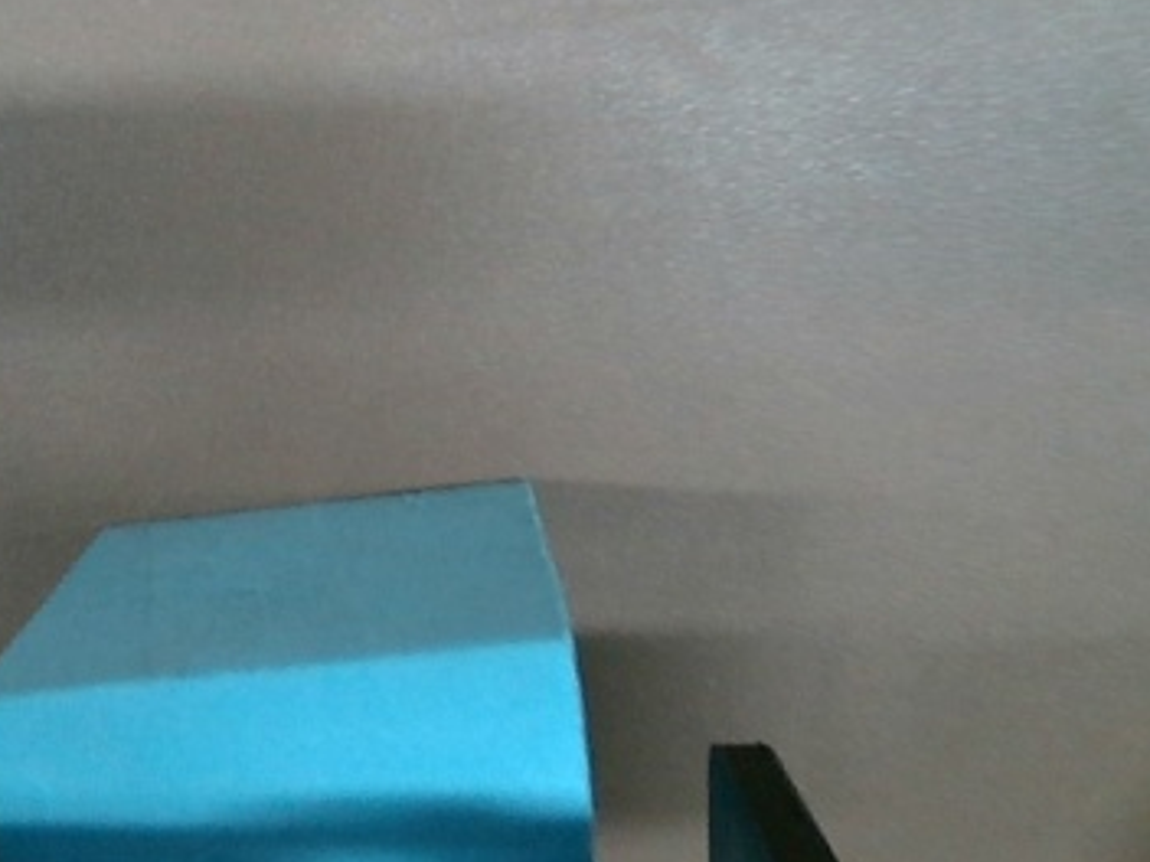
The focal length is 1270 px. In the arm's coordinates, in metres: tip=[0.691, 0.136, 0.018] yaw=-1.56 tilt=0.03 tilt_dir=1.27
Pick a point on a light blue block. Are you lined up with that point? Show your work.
Light blue block: pixel (298, 808)
Where the gripper would land: (345, 765)
Gap right in the picture ≈ -0.001 m
Gap up in the picture ≈ 0.016 m (measured parallel to the ground, though from here the point appears below the landing spot)
Picture right, in the arm's axes = (cos(yaw), sin(yaw)) = (cos(-1.56), sin(-1.56)) = (0.011, -1.000)
Picture up, in the arm's axes = (-sin(yaw), cos(yaw)) = (1.000, 0.011)
Move = gap right · picture right + gap up · picture up = -0.001 · (0.011, -1.000) + 0.016 · (1.000, 0.011) = (0.016, 0.001) m
New position = tip + move = (0.691, 0.136) + (0.016, 0.001) = (0.707, 0.137) m
Length of the move = √(0.016² + 0.001²) = 0.016 m
Lined up (within 0.02 m)? 0.016 < 0.02, so yes
